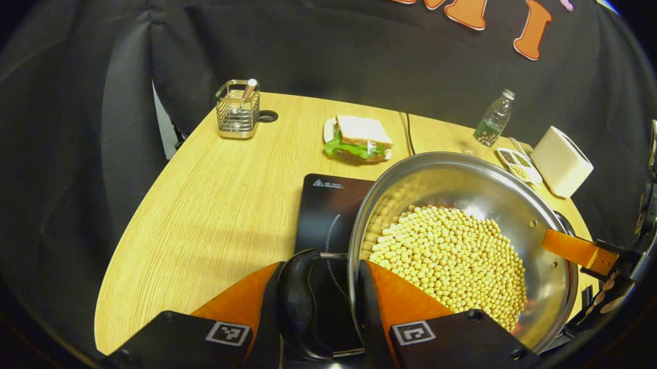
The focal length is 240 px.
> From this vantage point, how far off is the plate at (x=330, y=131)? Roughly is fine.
47 centimeters
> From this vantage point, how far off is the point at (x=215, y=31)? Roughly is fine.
48 centimeters
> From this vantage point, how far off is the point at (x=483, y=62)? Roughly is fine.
52 centimeters
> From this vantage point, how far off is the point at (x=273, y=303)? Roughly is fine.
9 centimeters
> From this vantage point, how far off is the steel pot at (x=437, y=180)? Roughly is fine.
19 centimeters
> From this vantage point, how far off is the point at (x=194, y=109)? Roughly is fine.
71 centimeters
